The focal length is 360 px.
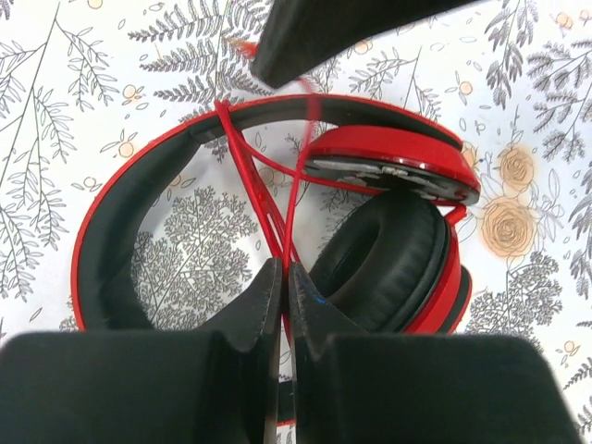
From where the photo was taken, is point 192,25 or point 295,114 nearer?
point 295,114

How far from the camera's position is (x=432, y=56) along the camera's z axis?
0.790 feet

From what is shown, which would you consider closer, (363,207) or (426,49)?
(363,207)

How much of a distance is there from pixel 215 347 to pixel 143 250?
6.96 inches

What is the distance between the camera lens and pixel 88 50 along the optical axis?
0.668 feet

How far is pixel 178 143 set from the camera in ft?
0.54

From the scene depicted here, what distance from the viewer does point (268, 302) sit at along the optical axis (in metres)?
0.10

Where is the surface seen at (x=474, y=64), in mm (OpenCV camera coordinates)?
(128, -110, 246)

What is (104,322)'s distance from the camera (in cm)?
17.4

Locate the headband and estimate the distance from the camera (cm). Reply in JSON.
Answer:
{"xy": [120, 230], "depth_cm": 17.3}

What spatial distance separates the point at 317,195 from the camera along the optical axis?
0.722 feet

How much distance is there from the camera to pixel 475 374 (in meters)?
0.03

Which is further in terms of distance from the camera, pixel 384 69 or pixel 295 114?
pixel 384 69

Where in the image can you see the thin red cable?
[253,185]

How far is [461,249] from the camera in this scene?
233 mm

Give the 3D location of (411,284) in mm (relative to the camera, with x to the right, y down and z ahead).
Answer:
(46, 22, 136)

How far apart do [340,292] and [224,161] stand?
10.9cm

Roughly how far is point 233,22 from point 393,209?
15.4 cm

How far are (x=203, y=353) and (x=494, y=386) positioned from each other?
2.8cm
